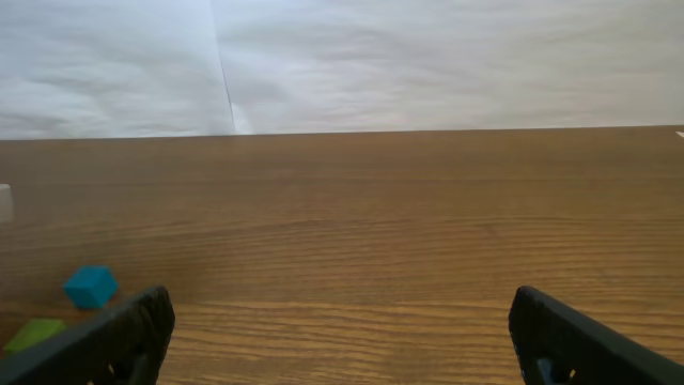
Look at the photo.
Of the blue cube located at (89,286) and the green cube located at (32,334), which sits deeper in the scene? the blue cube
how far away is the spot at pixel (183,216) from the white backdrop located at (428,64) 432 millimetres
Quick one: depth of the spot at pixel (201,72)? 586 millimetres
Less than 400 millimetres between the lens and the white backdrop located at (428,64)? no
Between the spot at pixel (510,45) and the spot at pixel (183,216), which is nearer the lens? the spot at pixel (183,216)
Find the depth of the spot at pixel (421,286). 326 millimetres
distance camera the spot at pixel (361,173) 508 millimetres
